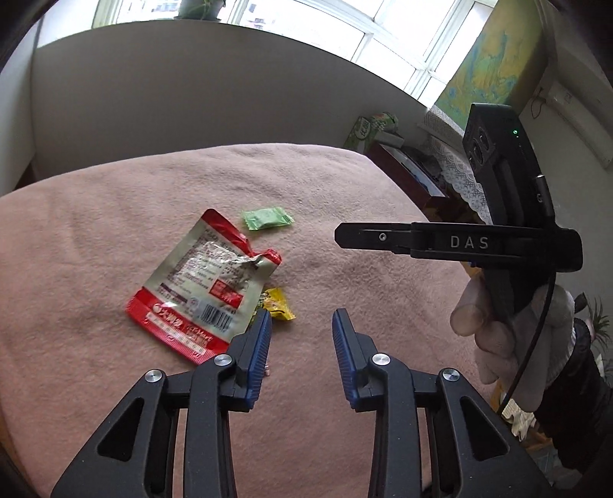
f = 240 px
the red-and-silver pouch at (203, 285) z distance from camera: 14.0 centimetres
point (260, 141) camera range: 68.8 centimetres
farther from viewpoint the yellow candy at (277, 305) vs the green candy at (267, 218): the green candy
direct distance the yellow candy at (277, 305)–the green candy at (267, 218): 8.2 centimetres
